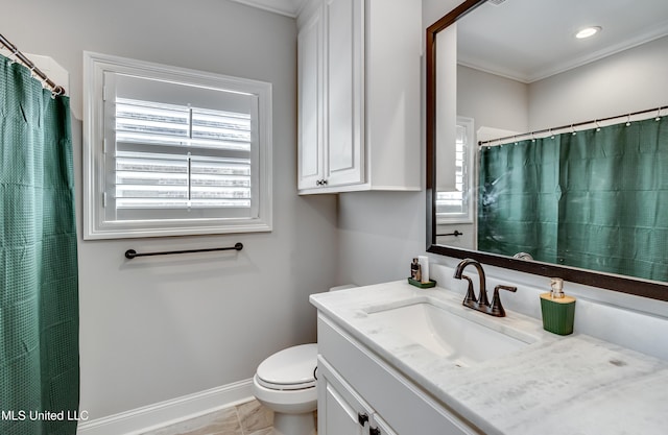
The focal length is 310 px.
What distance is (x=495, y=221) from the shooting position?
1.21 meters

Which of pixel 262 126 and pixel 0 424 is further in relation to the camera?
pixel 262 126

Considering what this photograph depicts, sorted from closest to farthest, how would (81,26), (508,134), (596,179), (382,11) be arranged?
(596,179) < (508,134) < (382,11) < (81,26)

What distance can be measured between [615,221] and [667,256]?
13cm

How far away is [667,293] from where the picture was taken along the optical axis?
77 centimetres

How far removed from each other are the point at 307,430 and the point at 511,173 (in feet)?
5.22

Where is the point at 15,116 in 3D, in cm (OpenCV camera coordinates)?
(-113, -36, 110)

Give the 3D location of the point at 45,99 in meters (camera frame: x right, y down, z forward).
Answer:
(-1.23, -0.50, 1.32)

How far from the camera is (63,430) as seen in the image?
137 centimetres

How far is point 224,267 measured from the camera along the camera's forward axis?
1981 millimetres

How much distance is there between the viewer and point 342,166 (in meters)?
1.52

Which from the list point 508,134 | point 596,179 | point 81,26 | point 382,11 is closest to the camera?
point 596,179

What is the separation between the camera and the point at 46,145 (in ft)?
4.40

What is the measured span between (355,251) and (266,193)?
0.72 m

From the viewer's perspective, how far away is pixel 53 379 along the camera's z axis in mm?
1345

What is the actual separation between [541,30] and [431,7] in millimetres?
573

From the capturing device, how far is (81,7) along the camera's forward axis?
1614 mm

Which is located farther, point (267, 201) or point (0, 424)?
point (267, 201)

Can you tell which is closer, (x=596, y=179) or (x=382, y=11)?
(x=596, y=179)

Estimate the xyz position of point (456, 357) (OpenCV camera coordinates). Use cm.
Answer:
(44, 50, 110)

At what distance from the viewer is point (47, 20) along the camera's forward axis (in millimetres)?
1551

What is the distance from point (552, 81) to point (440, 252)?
76 cm

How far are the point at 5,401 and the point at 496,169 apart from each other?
6.17ft
